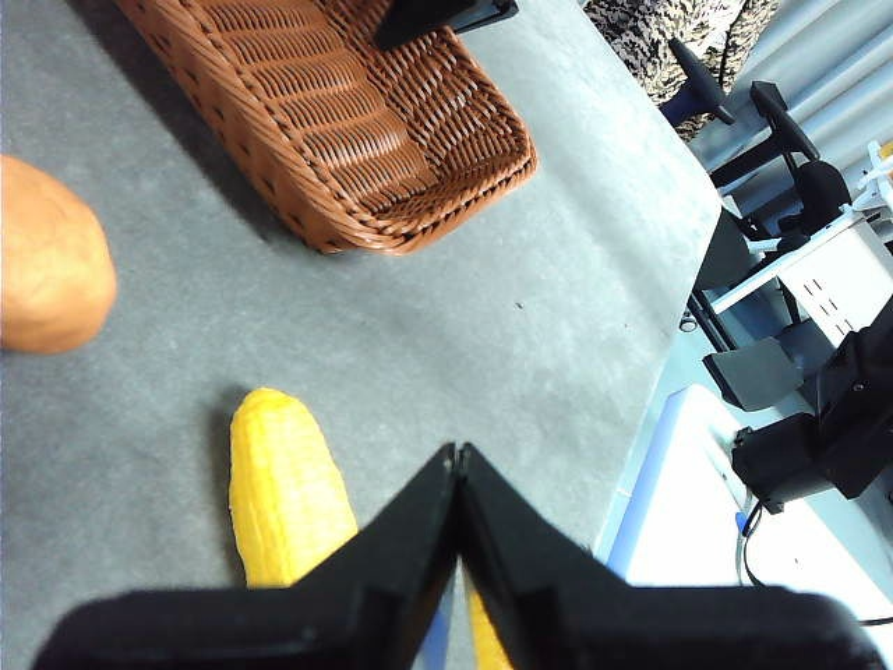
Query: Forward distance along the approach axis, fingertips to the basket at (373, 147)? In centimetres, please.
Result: approx. 28.5 centimetres
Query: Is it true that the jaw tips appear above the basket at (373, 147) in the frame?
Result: no
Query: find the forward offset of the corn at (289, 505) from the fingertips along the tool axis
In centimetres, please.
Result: approx. 7.6 centimetres
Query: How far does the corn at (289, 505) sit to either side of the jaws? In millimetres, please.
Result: 60 millimetres left
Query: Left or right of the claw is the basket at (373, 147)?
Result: left
